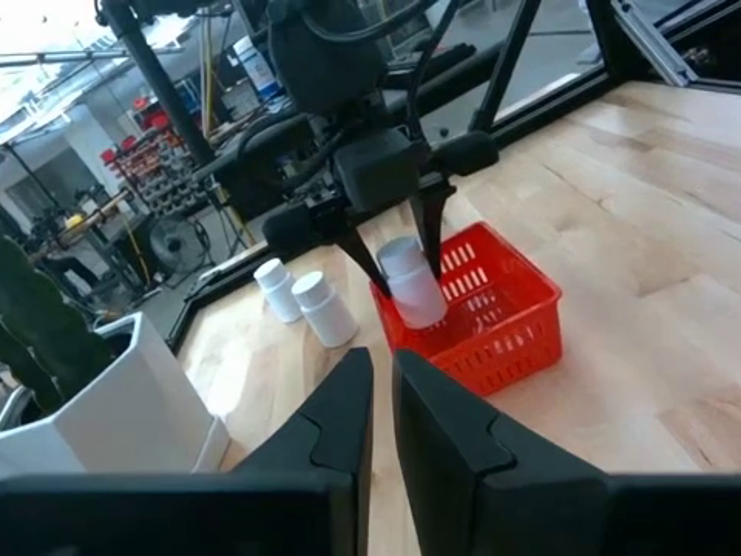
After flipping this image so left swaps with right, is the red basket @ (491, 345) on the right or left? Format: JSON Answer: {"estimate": "left"}
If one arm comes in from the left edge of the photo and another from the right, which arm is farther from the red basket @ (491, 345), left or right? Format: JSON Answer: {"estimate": "left"}
